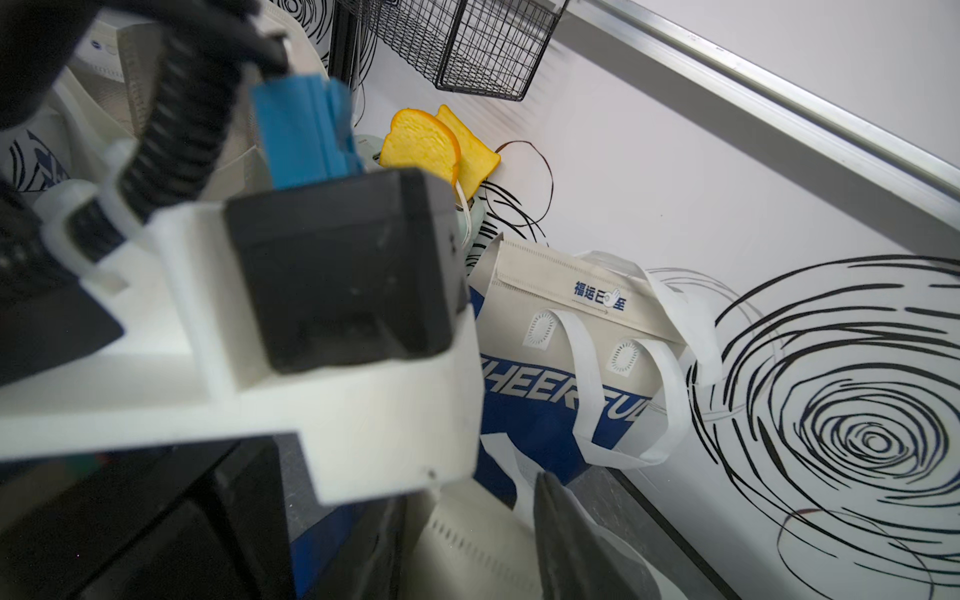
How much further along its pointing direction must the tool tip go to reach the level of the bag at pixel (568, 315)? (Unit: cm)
15.8
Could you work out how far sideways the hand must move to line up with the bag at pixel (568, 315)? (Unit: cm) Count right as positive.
7.2
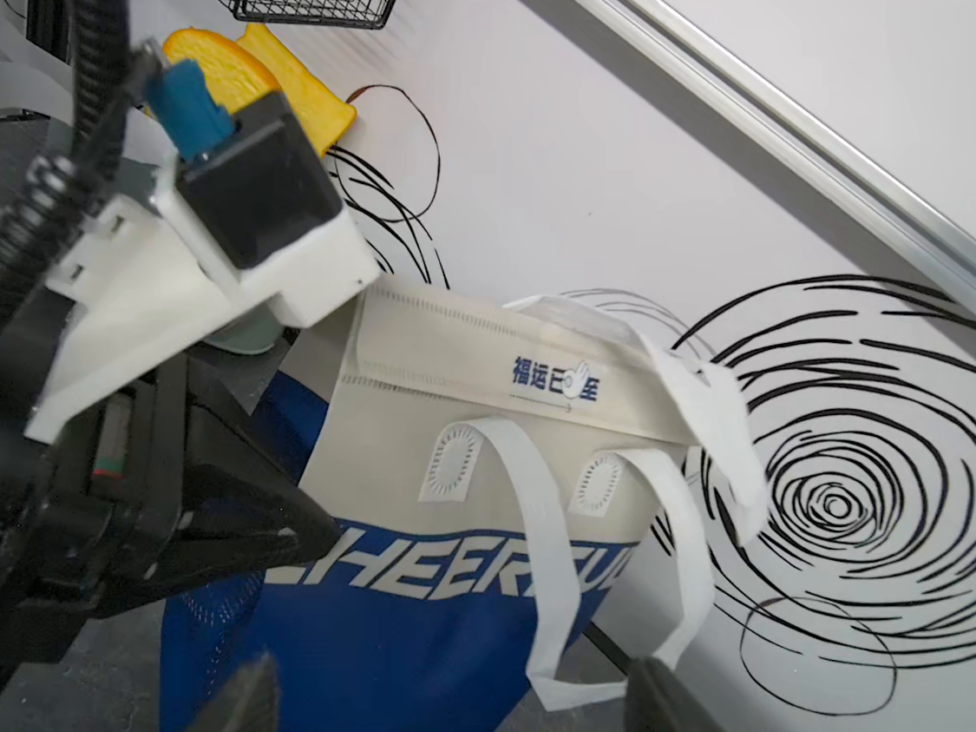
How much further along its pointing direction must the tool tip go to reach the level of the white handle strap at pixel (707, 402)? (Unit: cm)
12.8
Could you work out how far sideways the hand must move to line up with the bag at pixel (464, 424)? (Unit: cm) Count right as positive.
0.3
